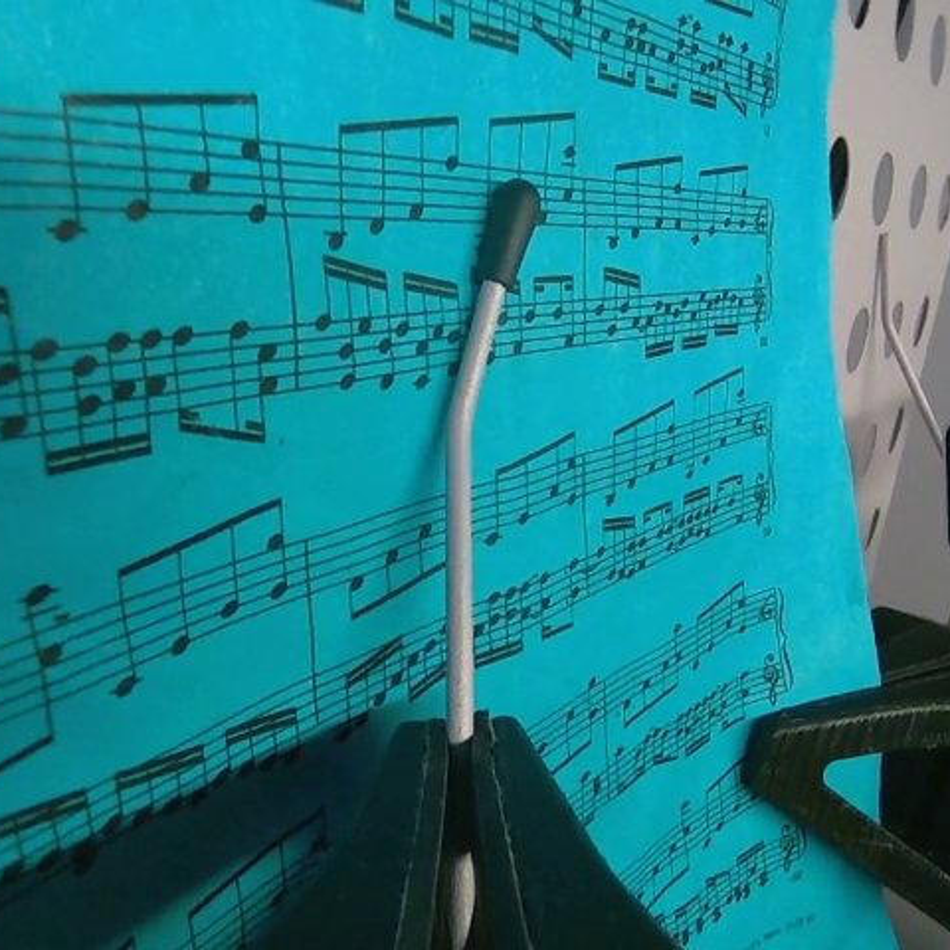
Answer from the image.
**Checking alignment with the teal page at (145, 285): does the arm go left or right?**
The side of the gripper that the teal page at (145, 285) is on is the left.

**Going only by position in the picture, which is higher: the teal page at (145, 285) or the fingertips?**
In the picture, the teal page at (145, 285) appears higher than the fingertips.

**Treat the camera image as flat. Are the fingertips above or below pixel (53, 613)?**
In the camera image, the fingertips are below pixel (53, 613).

